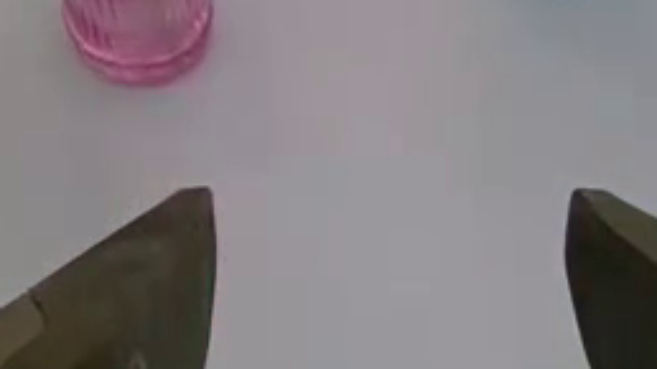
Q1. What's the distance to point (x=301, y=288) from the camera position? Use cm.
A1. 34.1cm.

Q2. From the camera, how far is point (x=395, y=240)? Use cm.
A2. 35.2cm.

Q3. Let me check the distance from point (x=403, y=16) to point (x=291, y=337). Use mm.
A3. 159mm.

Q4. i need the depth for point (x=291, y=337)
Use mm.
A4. 334mm.

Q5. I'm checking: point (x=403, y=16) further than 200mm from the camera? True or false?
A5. True.

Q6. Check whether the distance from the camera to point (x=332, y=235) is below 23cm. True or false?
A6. False.

